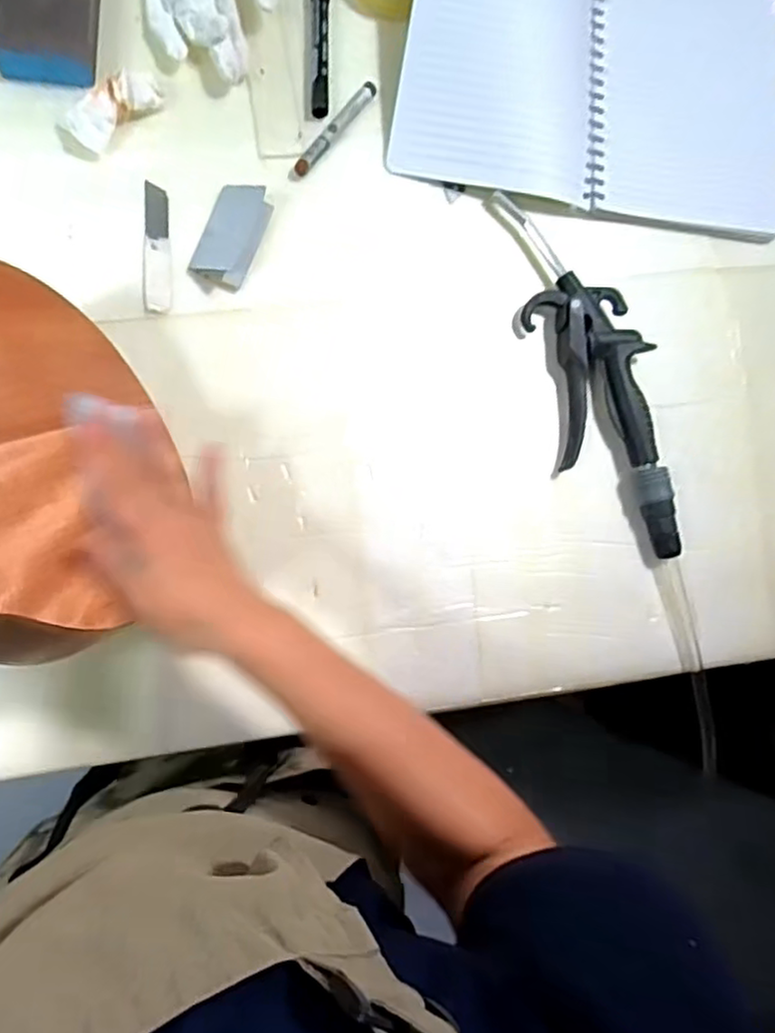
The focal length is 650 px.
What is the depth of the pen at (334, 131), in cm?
51.4
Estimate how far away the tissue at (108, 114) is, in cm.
48.8
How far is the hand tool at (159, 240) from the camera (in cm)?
49.6
